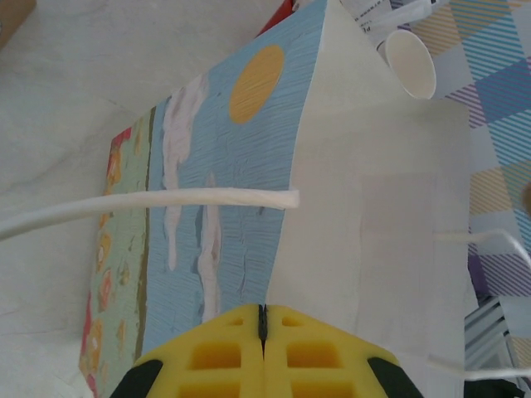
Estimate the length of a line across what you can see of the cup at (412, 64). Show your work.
True span ≈ 8.7 cm
Edges: (391, 34), (433, 93)
Apparent span = √((433 − 391)² + (93 − 34)²) = 72 px
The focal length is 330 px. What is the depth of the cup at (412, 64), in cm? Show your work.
Distance from the camera = focal length × true span ÷ apparent span = 330 × 8.7 ÷ 72 = 39.9 cm
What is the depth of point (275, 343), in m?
0.07
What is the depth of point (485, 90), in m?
0.64
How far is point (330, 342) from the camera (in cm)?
6.9
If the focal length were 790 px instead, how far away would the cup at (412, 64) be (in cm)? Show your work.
Distance from the camera = focal length × true span ÷ apparent span = 790 × 8.7 ÷ 72 = 95.5 cm
